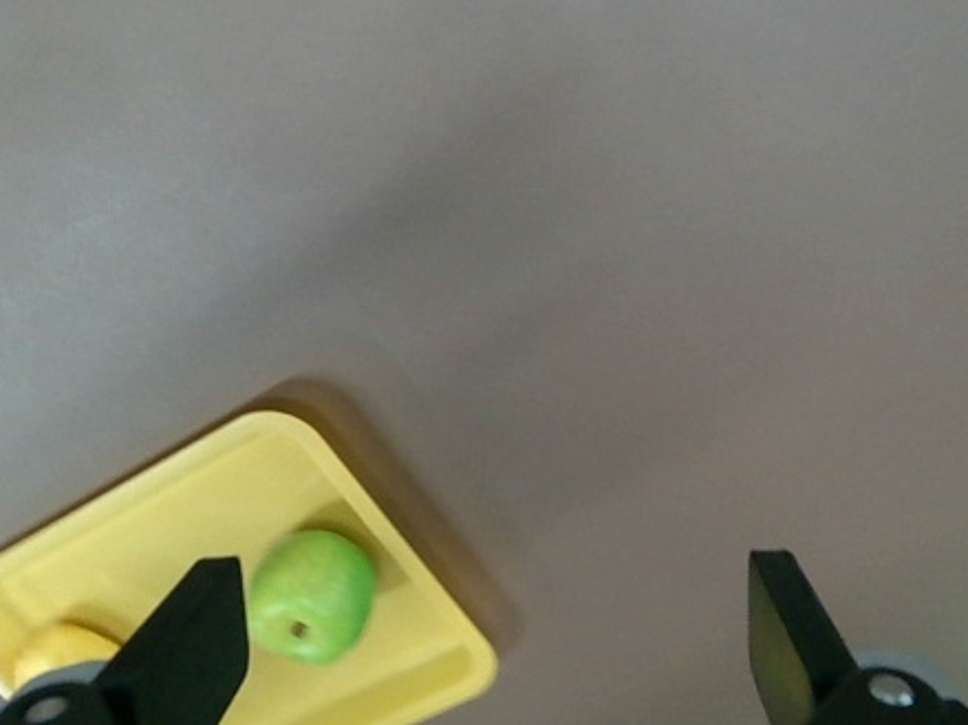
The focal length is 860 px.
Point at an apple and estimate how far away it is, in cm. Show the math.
Location: (312, 598)
Opposite edges: (291, 658), (333, 531)
Size in the image = √((333 - 291)² + (658 - 531)²) = 134 px
Physical size ≈ 8.1 cm
Distance from the camera = focal length · physical size / size in the image = 860 · 8.1 / 134 = 52.0 cm
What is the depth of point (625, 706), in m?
0.649
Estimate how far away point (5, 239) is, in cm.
52.4
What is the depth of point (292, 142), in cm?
49.7
